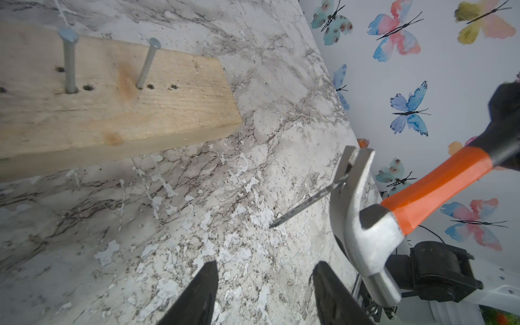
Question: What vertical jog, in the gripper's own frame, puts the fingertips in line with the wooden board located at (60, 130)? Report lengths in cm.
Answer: 5.5 centimetres up

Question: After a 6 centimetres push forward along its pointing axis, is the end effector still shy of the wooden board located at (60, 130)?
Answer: no

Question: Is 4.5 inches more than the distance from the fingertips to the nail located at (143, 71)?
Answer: no

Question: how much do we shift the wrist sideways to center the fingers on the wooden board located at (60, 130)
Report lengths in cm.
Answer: 12.5 centimetres left

